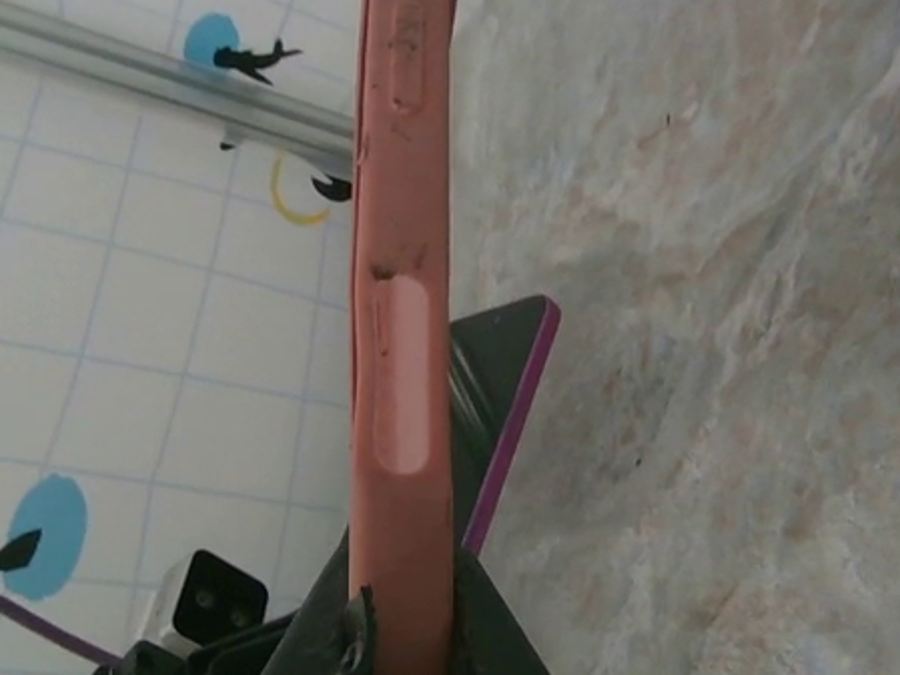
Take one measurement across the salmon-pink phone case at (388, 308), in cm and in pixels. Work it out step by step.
Physical span ≈ 1.0 cm
Edge pixels: (352, 308), (447, 308)
Span in pixels = 447 - 352 = 95 px
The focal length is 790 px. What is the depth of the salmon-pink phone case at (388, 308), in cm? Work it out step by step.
Distance = focal length * physical span / span in pixels = 790 * 1.0 / 95 = 8.3 cm
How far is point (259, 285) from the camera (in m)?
0.659
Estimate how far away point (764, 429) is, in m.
0.227
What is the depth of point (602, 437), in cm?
29.7
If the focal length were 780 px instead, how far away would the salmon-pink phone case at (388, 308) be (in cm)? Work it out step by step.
Distance = focal length * physical span / span in pixels = 780 * 1.0 / 95 = 8.2 cm
